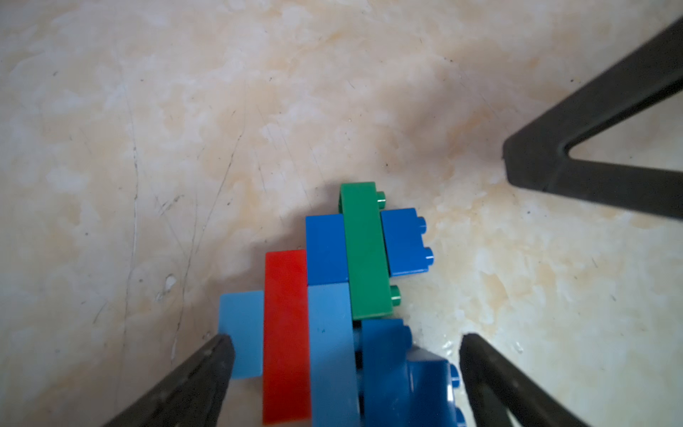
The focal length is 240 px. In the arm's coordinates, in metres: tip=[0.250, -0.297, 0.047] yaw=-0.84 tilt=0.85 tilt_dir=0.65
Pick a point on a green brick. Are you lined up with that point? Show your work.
Green brick: pixel (375, 298)
Going straight down, the gripper lands at: (343, 344)
Error right in the image: about 0.015 m
Error up in the image: about 0.017 m
Image right, in the arm's axes = (cos(yaw), sin(yaw)) = (cos(-0.84), sin(-0.84)) = (0.667, -0.745)
Image up, in the arm's axes = (-sin(yaw), cos(yaw)) = (0.745, 0.667)
Move = error right * image right + error up * image up = 0.015 * (0.667, -0.745) + 0.017 * (0.745, 0.667) = (0.023, 0.000) m
New position = tip + move = (0.250, -0.297) + (0.023, 0.000) = (0.273, -0.297) m
Distance to move = sqrt(0.023^2 + 0.000^2) = 0.023 m
Lined up (within 0.02 m)? 0.023 >= 0.02, so no
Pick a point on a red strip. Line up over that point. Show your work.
Red strip: pixel (285, 298)
Going straight down, the gripper lands at: (343, 344)
Error right in the image: about -0.026 m
Error up in the image: about 0.017 m
Image right, in the arm's axes = (cos(yaw), sin(yaw)) = (cos(-0.84), sin(-0.84)) = (0.667, -0.745)
Image up, in the arm's axes = (-sin(yaw), cos(yaw)) = (0.745, 0.667)
Move = error right * image right + error up * image up = -0.026 * (0.667, -0.745) + 0.017 * (0.745, 0.667) = (-0.005, 0.031) m
New position = tip + move = (0.250, -0.297) + (-0.005, 0.031) = (0.245, -0.266) m
Distance to move = sqrt((-0.005)^2 + 0.031^2) = 0.031 m
Lined up before the move (within 0.02 m)? 0.031 >= 0.02, so no
